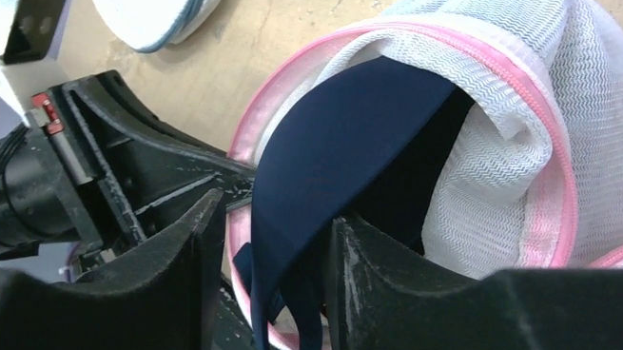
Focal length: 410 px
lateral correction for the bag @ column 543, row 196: Right.
